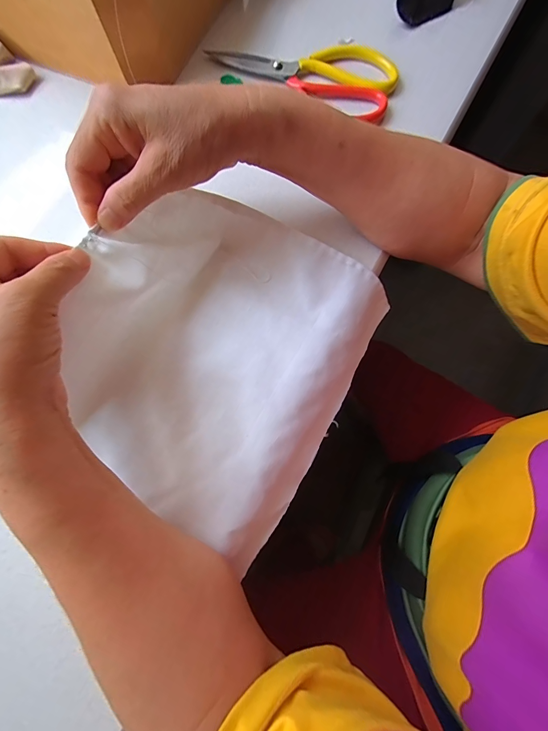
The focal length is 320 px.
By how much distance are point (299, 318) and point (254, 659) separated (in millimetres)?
235

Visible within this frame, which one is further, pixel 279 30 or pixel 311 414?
pixel 279 30

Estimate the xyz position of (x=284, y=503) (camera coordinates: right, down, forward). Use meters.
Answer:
(0.009, 0.111, 0.256)

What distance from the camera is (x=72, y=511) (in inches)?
6.23

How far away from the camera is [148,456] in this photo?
242 mm

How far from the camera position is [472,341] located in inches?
22.95

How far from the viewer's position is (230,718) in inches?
6.58

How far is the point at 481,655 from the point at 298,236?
0.324 metres

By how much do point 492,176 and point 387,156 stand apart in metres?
0.099

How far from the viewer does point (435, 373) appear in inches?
25.21

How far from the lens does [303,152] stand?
8.62 inches

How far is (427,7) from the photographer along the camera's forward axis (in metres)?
0.362

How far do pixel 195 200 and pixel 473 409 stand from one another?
553mm

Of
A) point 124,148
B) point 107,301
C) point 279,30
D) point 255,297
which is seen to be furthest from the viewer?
point 279,30

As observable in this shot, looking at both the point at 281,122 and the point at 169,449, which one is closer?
the point at 281,122

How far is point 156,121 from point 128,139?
21 millimetres

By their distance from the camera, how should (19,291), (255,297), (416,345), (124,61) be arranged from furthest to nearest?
(416,345), (124,61), (255,297), (19,291)

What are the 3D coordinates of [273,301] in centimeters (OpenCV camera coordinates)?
(-0.1, -5.5, 27.4)

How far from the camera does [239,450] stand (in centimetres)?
24.3

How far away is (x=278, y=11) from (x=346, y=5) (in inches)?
3.69

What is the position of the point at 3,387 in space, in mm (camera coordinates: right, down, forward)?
(-129, 10, 152)

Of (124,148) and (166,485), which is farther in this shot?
(166,485)

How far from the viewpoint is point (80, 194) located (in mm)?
210
